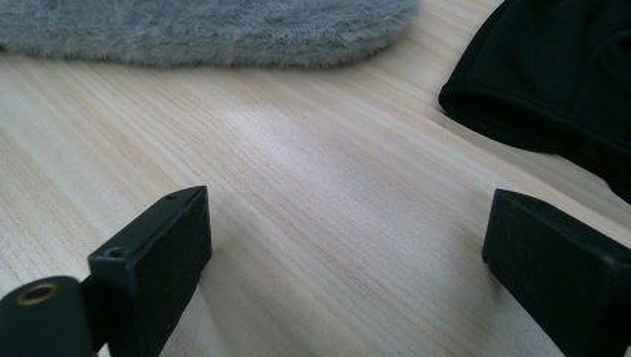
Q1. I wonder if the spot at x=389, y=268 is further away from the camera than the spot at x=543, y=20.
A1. Nope

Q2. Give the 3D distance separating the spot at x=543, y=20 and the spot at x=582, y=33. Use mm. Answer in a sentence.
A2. The segment joining the spot at x=543, y=20 and the spot at x=582, y=33 has a length of 15 mm.

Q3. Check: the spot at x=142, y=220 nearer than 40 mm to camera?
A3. Nope

